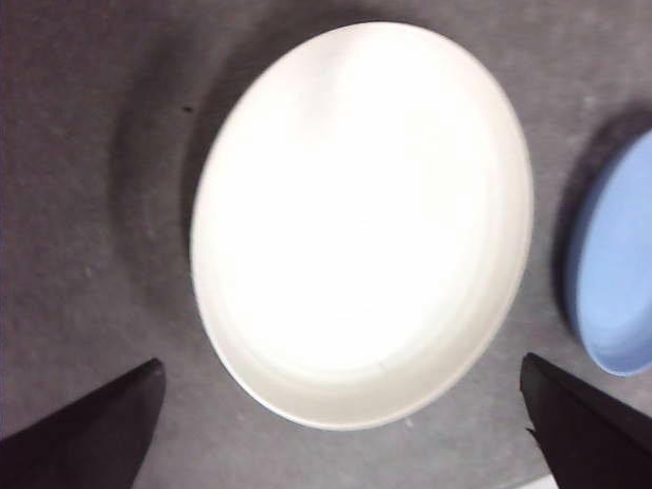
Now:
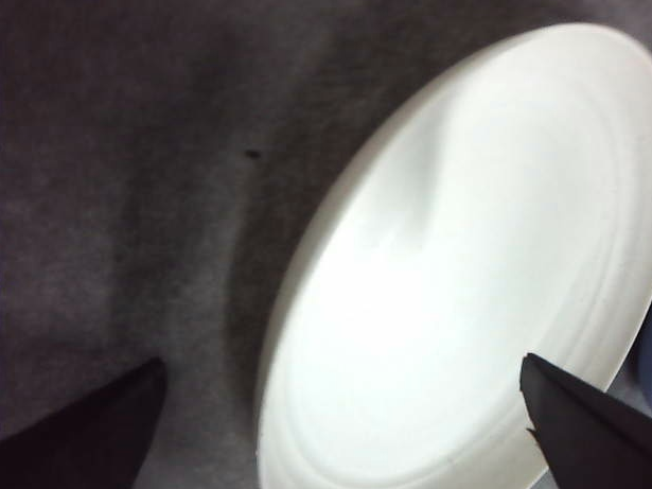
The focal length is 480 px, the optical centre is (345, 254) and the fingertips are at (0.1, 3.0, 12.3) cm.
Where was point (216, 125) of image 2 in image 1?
[164, 91]
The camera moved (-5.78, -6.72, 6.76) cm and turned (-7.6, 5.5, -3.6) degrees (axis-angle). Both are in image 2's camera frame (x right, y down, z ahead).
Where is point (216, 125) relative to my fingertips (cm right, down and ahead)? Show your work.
Same point in image 1: (164, 91)
Lens distortion: small
Without the rotation = (164, 91) rotated by (7.6, -5.5, 3.6) degrees = (110, -7)
Disparity in y = -7 - 125 = -132 px
Pixels from centre = -7 - 254 = -261 px
Depth = (focal length * move down - pixels from centre * move ahead) / disparity = (480 * (-6.72) - (-261) * 6.76) / (-132) = (-3225.6 - (-1764.36)) / (-132) = -1461.24 / (-132) = 11.1 cm
Right of the camera = (x - centre x) * depth / focal length = (216 - 345) * 11.1 / 480 = -3.0 cm
Down from the camera = (y - centre y) * depth / focal length = (125 - 254) * 11.1 / 480 = -3.0 cm
Offset = (right, down, depth) - fingertips = (-3.0, -3.0, 11.1) - (0.1, 3.0, 12.3) = (-3.1, -6.0, -1.2) cm
If I closed now, would that point be between the fingertips? no
